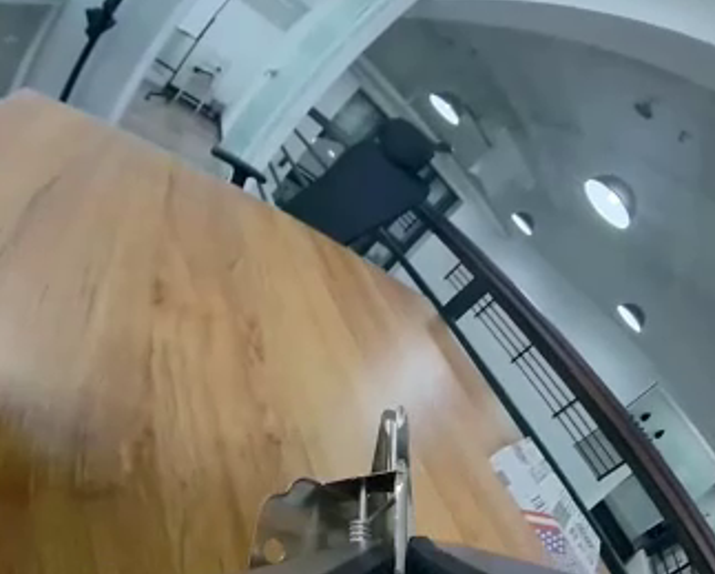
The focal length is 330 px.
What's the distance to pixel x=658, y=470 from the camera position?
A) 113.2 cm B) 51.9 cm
B
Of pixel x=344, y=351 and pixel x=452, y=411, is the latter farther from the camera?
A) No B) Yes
B
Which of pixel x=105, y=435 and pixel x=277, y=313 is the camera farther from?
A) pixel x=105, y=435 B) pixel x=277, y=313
B
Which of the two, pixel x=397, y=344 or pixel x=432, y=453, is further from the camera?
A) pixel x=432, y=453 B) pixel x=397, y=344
B
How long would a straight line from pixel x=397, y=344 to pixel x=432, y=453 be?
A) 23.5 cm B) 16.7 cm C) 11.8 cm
A
